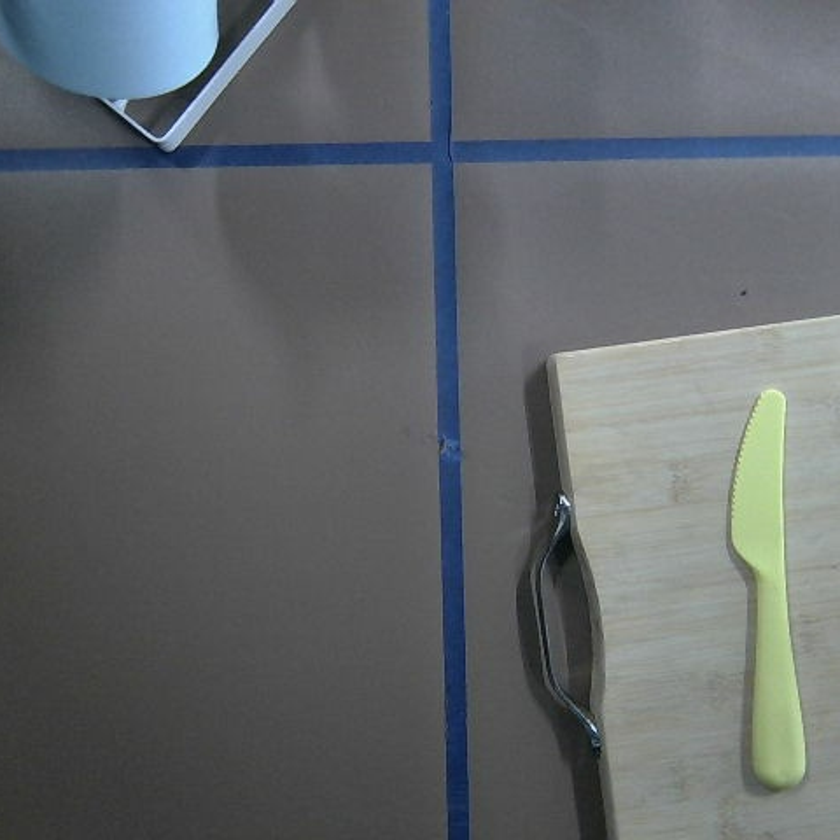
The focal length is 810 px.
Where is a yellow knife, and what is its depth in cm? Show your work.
Pixel: (756, 480)
Edge pixels: (754, 405), (776, 788)
Apparent size = sqrt((776 - 754)**2 + (788 - 405)**2) = 384 px
True size ~ 16.7 cm
Distance from the camera = focal length * true size / apparent size = 810 * 16.7 / 384 = 35.2 cm
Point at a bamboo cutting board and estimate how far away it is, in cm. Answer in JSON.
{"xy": [648, 415], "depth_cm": 35.6}
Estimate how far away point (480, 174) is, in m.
0.368
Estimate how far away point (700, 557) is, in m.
0.356
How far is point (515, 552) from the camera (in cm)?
36.8
